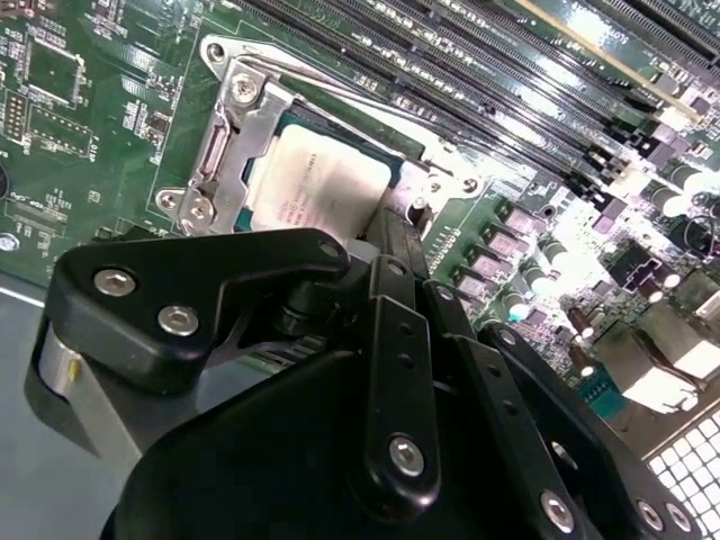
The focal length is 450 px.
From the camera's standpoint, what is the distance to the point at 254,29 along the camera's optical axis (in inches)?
5.32

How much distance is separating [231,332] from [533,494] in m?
0.067

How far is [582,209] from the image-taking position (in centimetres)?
16.5

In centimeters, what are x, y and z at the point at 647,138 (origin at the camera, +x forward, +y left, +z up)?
(13.6, -8.9, 3.9)

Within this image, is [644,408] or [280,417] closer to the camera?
[280,417]

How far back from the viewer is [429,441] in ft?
0.227

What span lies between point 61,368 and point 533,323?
0.564 feet

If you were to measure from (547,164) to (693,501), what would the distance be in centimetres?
13.3

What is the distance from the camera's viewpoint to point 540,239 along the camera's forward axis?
172 mm

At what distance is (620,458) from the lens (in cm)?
9.2

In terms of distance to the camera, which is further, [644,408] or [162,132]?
[644,408]

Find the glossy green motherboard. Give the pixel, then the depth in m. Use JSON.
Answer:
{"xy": [68, 146], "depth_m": 0.156}

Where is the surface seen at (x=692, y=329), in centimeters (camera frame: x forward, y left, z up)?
(16.5, -12.5, -2.4)

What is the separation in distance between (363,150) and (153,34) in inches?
2.93

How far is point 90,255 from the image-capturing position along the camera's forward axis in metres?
0.076

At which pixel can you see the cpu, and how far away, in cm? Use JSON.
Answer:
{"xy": [320, 186], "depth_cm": 15.2}

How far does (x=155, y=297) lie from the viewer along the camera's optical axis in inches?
2.95

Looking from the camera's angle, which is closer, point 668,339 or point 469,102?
point 469,102

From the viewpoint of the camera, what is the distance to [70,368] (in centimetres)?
7.4
